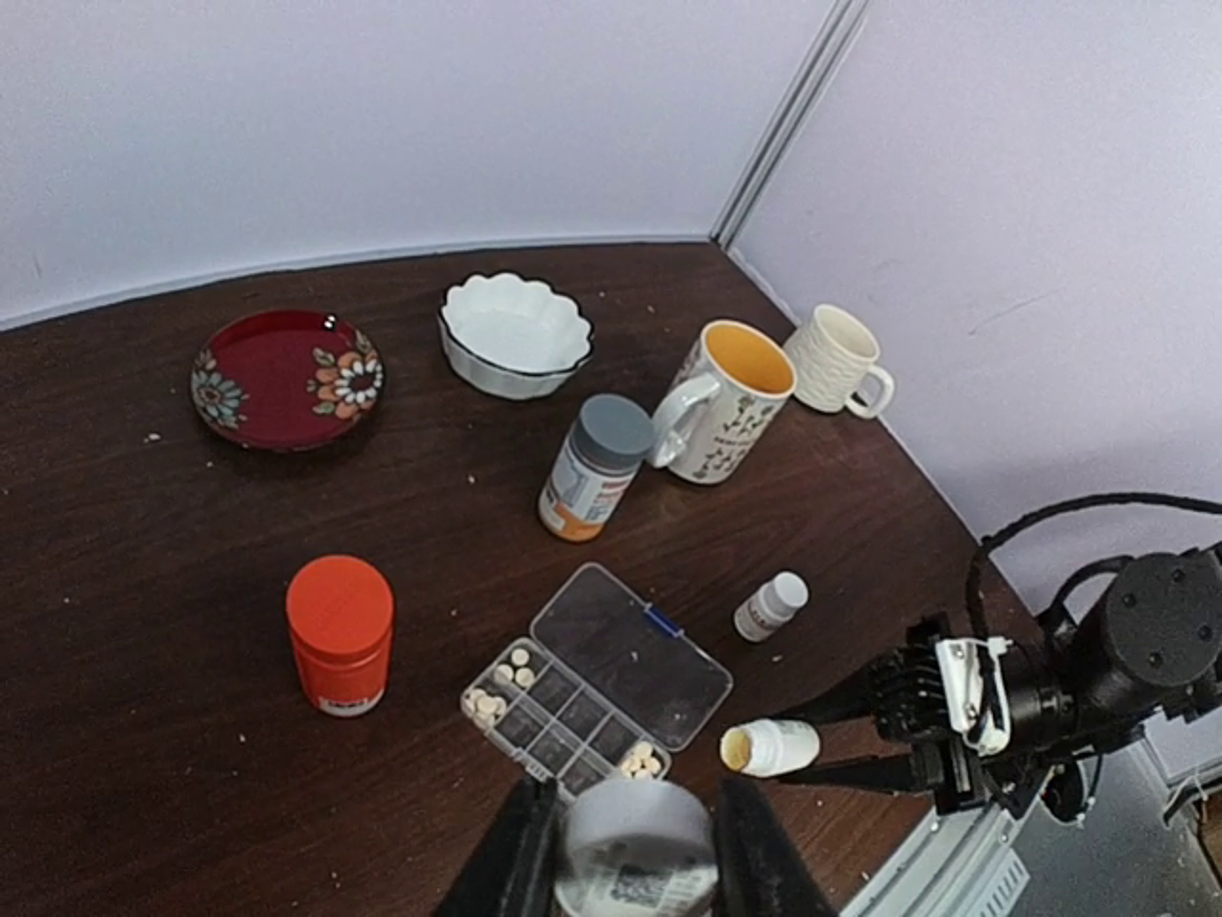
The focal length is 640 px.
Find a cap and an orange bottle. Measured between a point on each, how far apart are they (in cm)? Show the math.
Cap: pixel (613, 430), depth ≈ 41.1 cm
Orange bottle: pixel (340, 602), depth ≈ 27.5 cm
Difference in the image plane ≈ 15.3 cm
Depth difference = 41.1 - 27.5 = 13.6 cm
Total distance = √(difference in the image plane² + depth difference²) = √(15.3² + 13.6²) = 20.5 cm
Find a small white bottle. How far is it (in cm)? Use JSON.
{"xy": [770, 610], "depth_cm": 45.3}
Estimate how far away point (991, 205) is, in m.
0.63
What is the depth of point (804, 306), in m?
0.88
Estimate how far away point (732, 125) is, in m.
0.76
